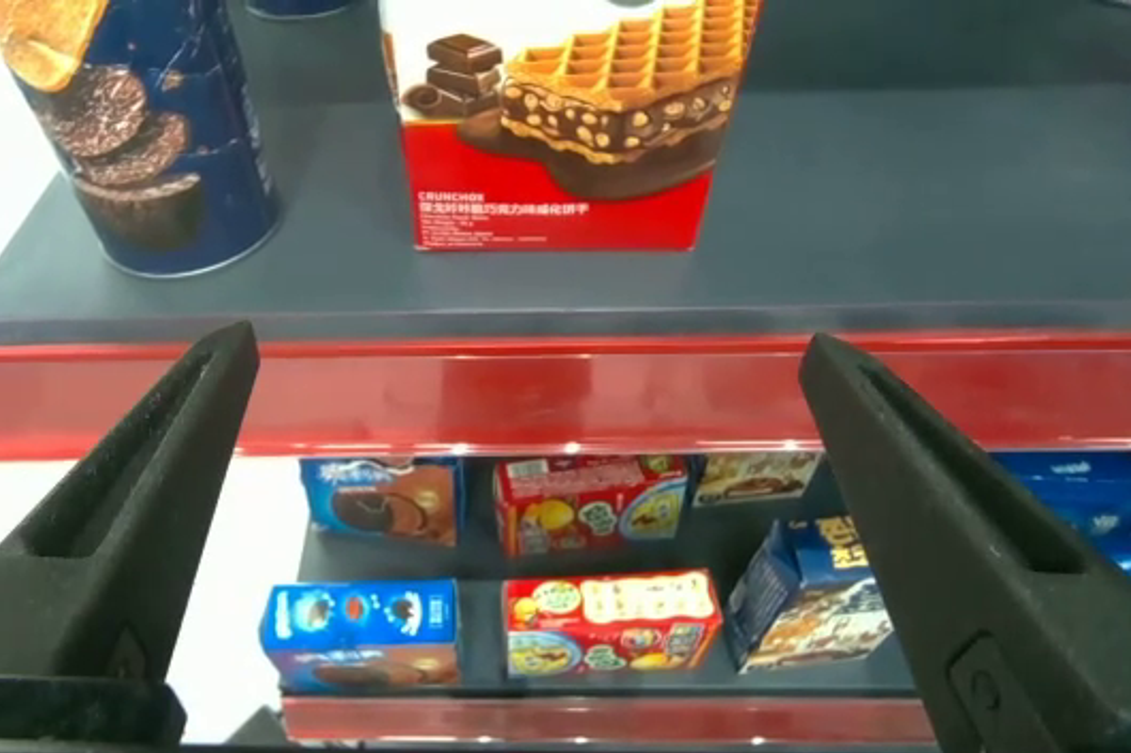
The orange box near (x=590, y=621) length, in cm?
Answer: Around 15.1 centimeters
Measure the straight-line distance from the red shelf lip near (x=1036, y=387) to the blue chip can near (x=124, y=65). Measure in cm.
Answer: Around 27.8 centimeters
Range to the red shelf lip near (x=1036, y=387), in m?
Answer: Around 0.209 meters
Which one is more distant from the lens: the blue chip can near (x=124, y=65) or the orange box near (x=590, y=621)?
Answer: The orange box
